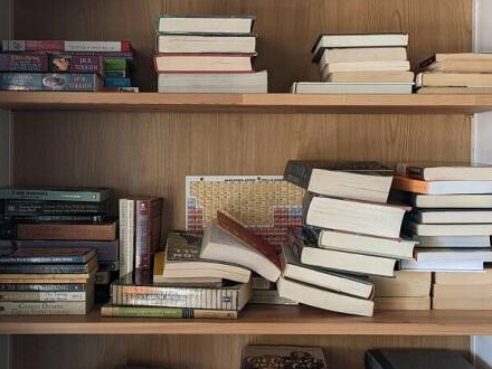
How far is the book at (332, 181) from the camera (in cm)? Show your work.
Opposite edges: (284, 172), (392, 184)
Real span ≈ 18.9 cm
Apparent span = sqrt((392 - 284)^2 + (184 - 172)^2) = 109 px
Focal length ≈ 870 px
Depth = focal length * real span / apparent span = 870 * 18.9 / 109 = 150.9 cm
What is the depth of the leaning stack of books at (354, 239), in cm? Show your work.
Opposite edges: (346, 162), (346, 315)
Real span ≈ 26.3 cm
Apparent span = 315 - 162 = 153 px
Depth = focal length * real span / apparent span = 870 * 26.3 / 153 = 149.5 cm
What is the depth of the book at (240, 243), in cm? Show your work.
Opposite edges: (202, 237), (281, 264)
Real span ≈ 14.4 cm
Apparent span = sqrt((281 - 202)^2 + (264 - 237)^2) = 83 px
Depth = focal length * real span / apparent span = 870 * 14.4 / 83 = 150.9 cm
